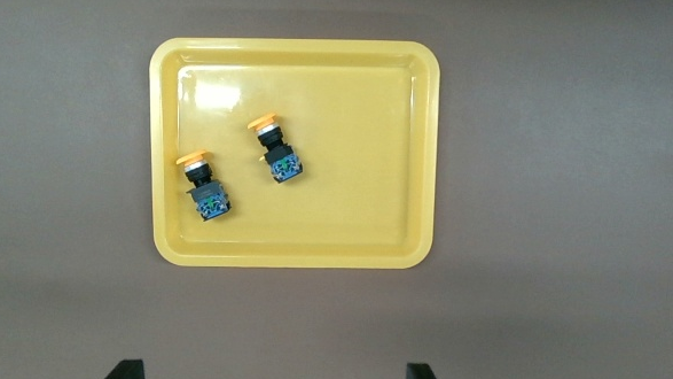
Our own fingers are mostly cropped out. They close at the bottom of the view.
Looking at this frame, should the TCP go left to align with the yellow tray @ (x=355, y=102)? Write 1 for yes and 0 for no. 0
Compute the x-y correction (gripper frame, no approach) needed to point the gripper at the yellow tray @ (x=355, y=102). right 7.2 centimeters / up 14.6 centimeters
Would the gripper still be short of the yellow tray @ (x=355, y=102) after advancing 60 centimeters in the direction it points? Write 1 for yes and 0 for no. 0
